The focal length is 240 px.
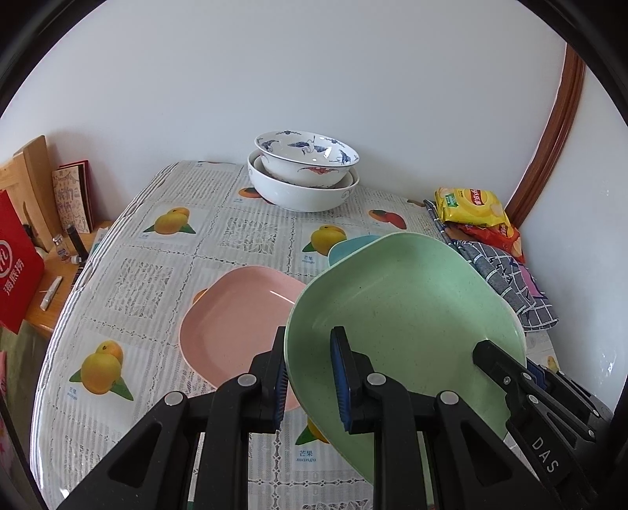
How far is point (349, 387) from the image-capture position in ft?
0.246

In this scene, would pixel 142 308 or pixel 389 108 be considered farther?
pixel 389 108

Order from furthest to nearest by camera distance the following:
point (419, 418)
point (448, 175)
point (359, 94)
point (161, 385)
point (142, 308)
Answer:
point (448, 175), point (359, 94), point (142, 308), point (161, 385), point (419, 418)

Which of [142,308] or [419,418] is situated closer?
[419,418]

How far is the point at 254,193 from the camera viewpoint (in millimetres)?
413

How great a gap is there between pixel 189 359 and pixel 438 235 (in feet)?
1.630

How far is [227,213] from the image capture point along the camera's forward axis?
35.9 cm

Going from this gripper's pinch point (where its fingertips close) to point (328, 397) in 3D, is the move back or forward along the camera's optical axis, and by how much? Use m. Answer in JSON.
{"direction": "back", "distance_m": 0.024}

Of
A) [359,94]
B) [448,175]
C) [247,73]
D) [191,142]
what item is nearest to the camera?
[247,73]

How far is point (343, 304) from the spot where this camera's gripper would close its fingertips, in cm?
2.6

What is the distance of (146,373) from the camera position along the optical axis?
181 millimetres

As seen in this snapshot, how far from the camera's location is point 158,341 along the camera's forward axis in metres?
0.206

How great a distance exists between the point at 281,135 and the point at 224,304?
34.4 centimetres

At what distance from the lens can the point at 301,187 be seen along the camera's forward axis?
0.323 metres

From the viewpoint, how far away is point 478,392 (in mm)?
118

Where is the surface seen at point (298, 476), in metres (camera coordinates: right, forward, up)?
(-0.010, 0.154, -0.176)

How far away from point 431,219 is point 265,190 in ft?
1.264

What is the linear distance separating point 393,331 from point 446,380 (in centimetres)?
5.1

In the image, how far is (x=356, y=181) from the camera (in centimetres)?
37.8

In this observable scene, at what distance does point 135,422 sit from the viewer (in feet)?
0.474

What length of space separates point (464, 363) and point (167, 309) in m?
0.282

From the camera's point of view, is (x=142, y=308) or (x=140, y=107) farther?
(x=140, y=107)

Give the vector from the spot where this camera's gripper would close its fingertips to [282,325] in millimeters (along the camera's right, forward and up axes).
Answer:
(-28, 116, -20)

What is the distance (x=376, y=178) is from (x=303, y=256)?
0.325 metres

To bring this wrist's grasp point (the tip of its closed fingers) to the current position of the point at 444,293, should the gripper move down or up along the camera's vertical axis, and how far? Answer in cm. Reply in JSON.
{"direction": "up", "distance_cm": 2.0}

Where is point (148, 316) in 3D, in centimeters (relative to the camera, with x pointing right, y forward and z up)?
(-17.8, 22.0, -4.8)

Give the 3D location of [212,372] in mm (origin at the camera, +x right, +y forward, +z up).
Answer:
(-89, 196, -91)
